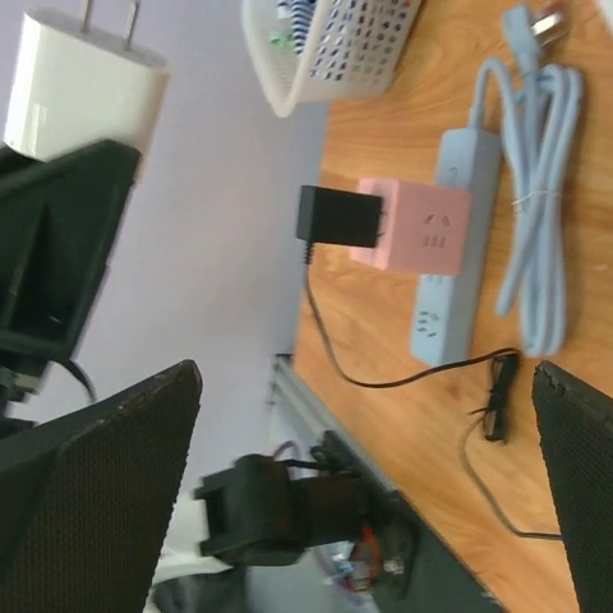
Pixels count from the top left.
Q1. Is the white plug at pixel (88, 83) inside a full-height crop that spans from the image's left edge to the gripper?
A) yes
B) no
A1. A) yes

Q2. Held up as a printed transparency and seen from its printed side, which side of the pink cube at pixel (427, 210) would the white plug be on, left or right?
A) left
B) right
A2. A) left

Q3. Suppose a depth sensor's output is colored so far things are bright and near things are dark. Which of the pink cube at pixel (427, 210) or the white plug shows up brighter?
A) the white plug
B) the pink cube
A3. B) the pink cube

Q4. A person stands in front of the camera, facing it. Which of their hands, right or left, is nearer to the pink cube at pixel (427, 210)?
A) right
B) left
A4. B) left

